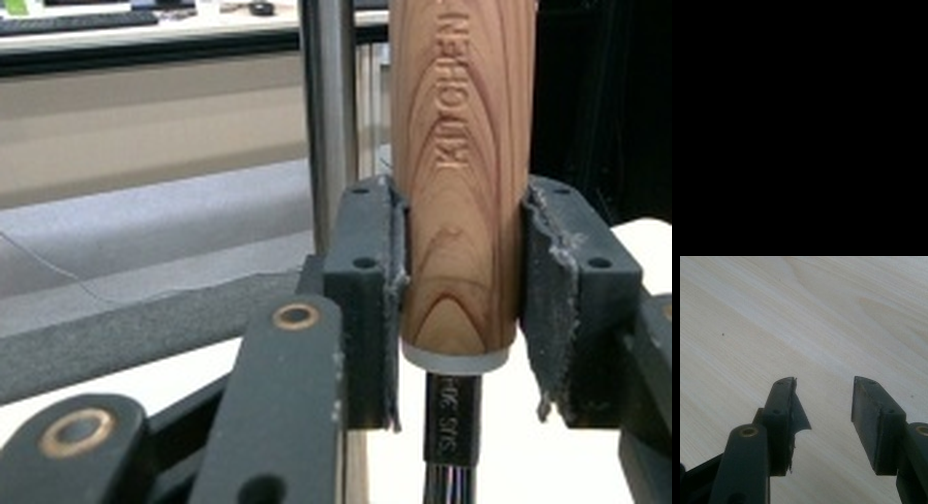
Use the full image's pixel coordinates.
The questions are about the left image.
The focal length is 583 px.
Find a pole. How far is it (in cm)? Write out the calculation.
Location: (327, 49)
Opposite edges: (304, 57), (355, 56)
Span in the image = sqrt((355 - 304)^2 + (57 - 56)^2) = 51 px
Real span ≈ 1.7 cm
Distance = focal length * real span / span in the image = 583 * 1.7 / 51 = 19.4 cm
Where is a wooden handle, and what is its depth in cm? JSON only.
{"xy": [464, 117], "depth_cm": 9.8}
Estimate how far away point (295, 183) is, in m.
2.48
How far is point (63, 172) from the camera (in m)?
1.51
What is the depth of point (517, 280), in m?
0.11
